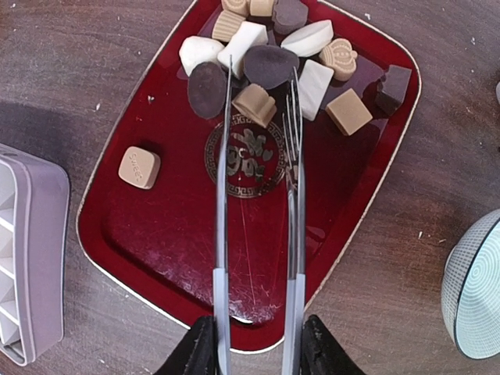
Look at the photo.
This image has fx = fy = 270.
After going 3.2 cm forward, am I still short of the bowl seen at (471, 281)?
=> yes
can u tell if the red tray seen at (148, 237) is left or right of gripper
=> left
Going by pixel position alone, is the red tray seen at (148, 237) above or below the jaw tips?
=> above
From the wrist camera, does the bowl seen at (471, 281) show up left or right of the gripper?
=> right
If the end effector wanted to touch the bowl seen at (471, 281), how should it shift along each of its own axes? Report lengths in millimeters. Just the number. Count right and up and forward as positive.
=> 174, -46, 48
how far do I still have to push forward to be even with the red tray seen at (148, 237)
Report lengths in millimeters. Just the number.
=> 84
